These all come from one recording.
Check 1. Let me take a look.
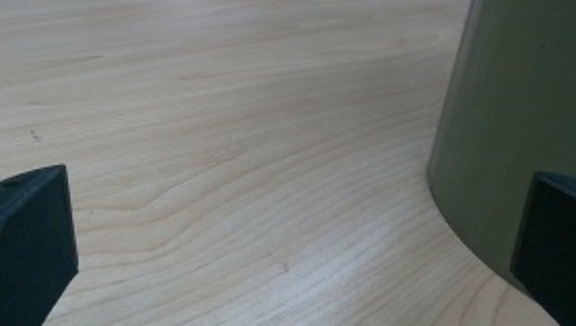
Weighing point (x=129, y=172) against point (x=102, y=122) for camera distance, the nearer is point (x=129, y=172).
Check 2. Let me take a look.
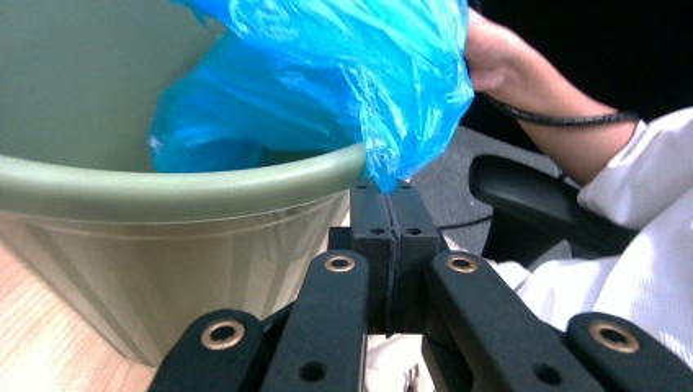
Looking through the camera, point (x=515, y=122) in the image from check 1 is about 164 mm away.
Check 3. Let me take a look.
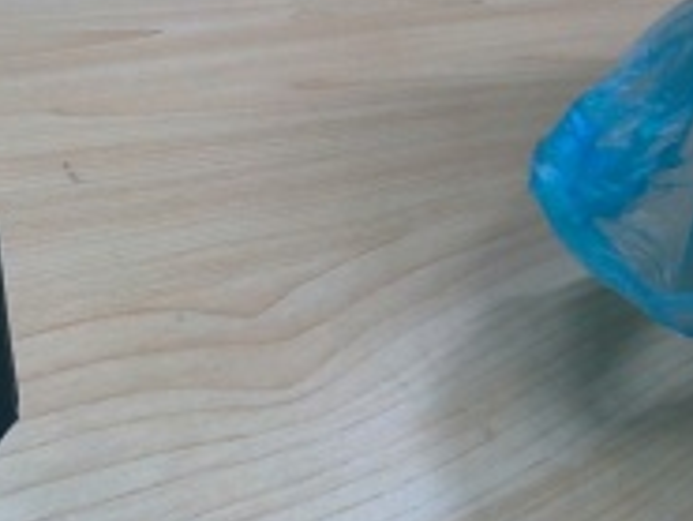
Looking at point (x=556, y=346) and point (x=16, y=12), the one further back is point (x=16, y=12).
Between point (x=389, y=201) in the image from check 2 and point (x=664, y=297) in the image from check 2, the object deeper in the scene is point (x=664, y=297) in the image from check 2.
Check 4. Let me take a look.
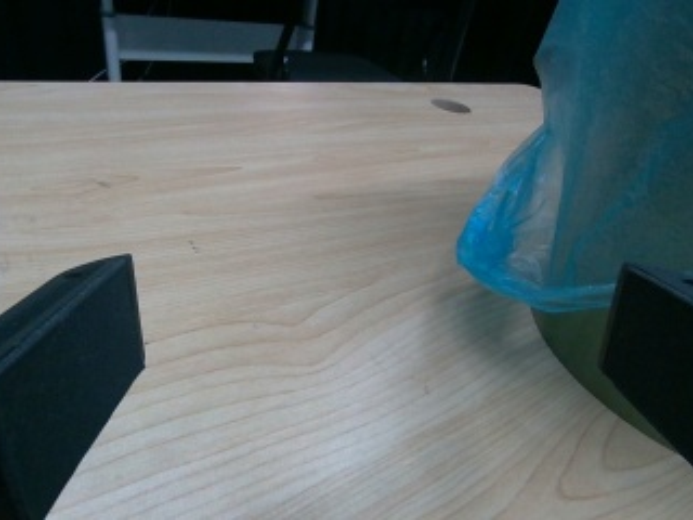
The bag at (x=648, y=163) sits 160 mm from the camera.
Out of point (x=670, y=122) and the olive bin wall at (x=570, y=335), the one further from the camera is the olive bin wall at (x=570, y=335).
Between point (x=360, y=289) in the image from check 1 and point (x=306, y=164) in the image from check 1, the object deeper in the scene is point (x=306, y=164) in the image from check 1.
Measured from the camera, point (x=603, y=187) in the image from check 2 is 368 mm away.
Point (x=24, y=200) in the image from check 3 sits 234 mm from the camera.
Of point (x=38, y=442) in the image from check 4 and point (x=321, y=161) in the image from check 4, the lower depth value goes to point (x=38, y=442) in the image from check 4.
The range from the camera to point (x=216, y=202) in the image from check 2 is 104 mm.
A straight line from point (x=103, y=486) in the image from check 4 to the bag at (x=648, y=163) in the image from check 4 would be 209 mm long.
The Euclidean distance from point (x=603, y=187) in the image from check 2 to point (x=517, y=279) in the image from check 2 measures 137 mm.
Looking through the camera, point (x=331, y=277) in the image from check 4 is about 259 mm away.
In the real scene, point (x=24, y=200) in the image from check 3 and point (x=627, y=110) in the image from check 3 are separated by 171 mm, point to point.
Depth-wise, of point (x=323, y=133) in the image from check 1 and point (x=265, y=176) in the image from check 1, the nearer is point (x=265, y=176) in the image from check 1.
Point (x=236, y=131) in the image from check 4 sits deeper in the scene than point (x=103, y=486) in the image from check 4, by 251 mm.
